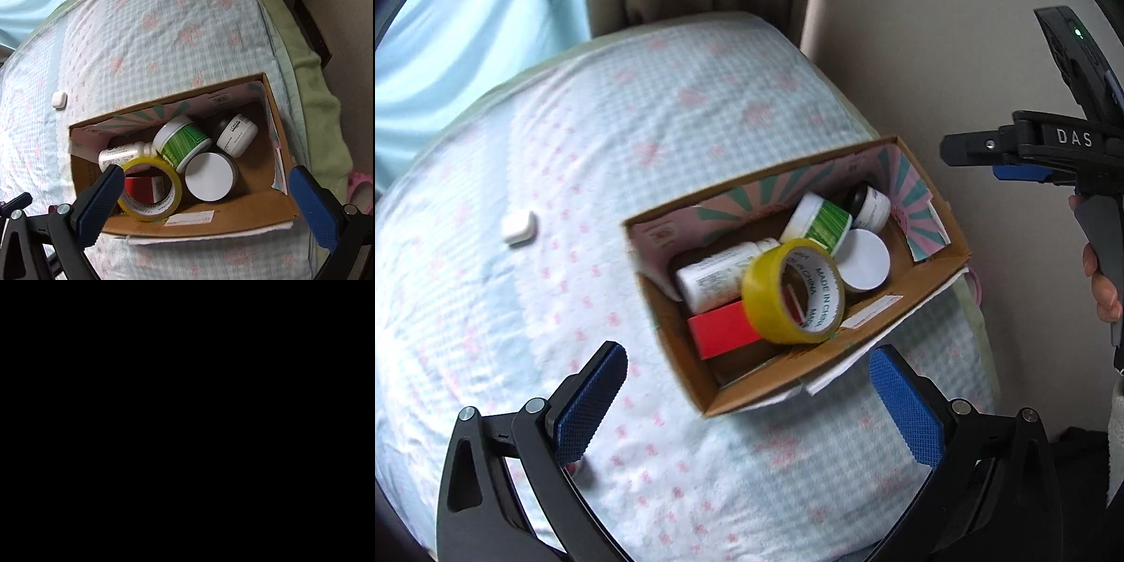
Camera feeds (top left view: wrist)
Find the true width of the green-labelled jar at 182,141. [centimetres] 6 centimetres.
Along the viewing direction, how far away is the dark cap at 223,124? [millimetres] 251 millimetres.
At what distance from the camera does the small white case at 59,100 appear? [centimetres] 40 centimetres.
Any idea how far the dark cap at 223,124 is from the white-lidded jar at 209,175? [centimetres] 7 centimetres.
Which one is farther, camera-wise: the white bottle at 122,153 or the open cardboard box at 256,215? The white bottle.
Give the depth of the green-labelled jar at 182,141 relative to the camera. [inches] 10 inches.
